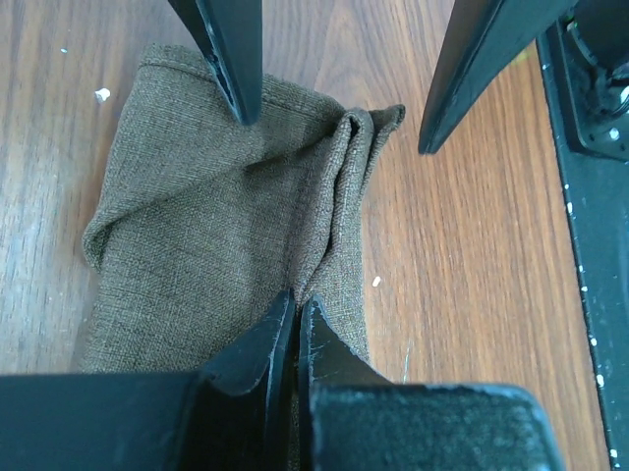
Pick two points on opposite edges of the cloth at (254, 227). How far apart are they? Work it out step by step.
Actual span: about 9.7 cm
Opposite edges: (99, 204), (359, 243)
Span in pixels = sqrt((359 - 99)^2 + (243 - 204)^2) = 263 px
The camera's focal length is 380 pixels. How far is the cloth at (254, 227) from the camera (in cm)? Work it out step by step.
Distance from the camera = focal length * actual span / span in pixels = 380 * 9.7 / 263 = 14.0 cm
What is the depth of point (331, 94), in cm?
19.9
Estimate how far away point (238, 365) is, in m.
0.079
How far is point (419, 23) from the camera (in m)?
0.243
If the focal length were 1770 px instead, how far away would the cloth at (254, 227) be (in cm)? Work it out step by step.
Distance from the camera = focal length * actual span / span in pixels = 1770 * 9.7 / 263 = 65.3 cm
